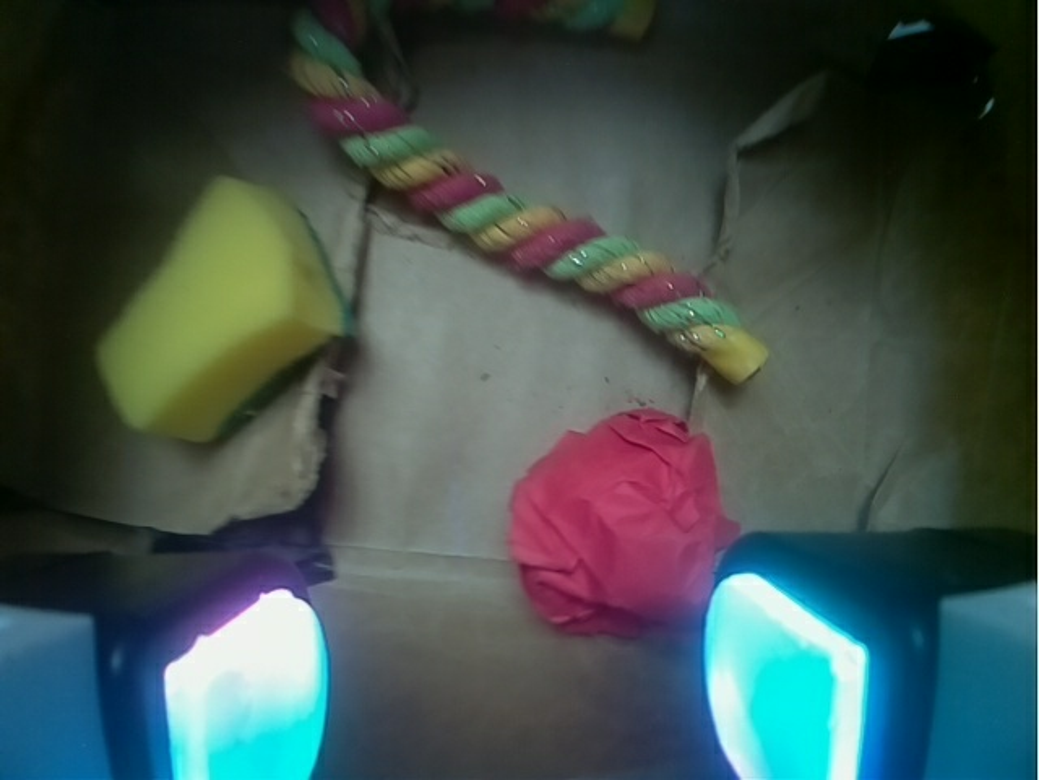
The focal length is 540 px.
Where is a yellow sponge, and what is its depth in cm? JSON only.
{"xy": [219, 311], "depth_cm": 11.7}
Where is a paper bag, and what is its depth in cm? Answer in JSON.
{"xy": [489, 374], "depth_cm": 15.8}
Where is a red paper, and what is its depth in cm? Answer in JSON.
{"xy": [617, 517], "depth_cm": 11.6}
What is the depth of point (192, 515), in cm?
14.5
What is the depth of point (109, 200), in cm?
15.1
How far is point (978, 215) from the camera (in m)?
0.14
